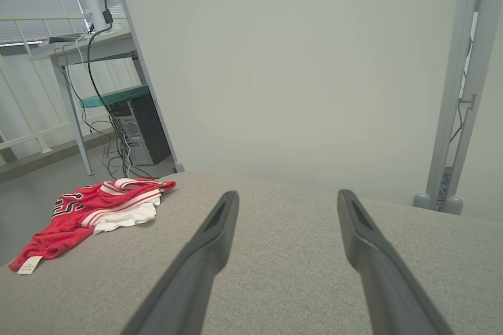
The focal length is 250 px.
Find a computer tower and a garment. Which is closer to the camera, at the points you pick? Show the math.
Computer tower: at (134, 112), depth ≈ 157.4 cm
Garment: at (109, 205), depth ≈ 47.2 cm
Comparison: 47.2 < 157.4
Answer: garment
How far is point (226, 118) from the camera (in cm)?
84.4
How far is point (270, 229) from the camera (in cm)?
38.1
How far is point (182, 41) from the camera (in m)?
0.774
